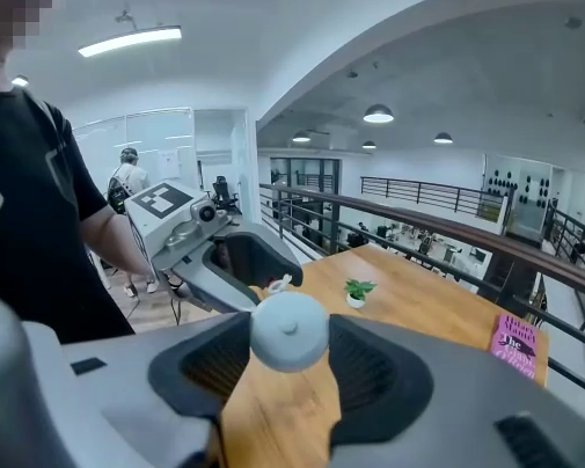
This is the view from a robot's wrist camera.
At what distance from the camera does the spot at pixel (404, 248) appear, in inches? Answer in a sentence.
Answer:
The depth of the spot at pixel (404, 248) is 37.1 inches.
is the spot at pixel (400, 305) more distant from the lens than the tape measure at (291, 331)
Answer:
Yes
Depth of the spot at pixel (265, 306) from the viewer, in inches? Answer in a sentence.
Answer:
Along the camera's viewing axis, the spot at pixel (265, 306) is 4.0 inches out.
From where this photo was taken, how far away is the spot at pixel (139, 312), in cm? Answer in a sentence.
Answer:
Seen from the camera, the spot at pixel (139, 312) lies at a depth of 147.5 centimeters.
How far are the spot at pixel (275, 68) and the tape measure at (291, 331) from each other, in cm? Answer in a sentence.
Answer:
In the real scene, the spot at pixel (275, 68) and the tape measure at (291, 331) are separated by 286.5 centimeters, point to point.
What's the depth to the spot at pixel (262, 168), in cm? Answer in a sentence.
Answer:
From the lens, the spot at pixel (262, 168) is about 581.9 centimeters away.
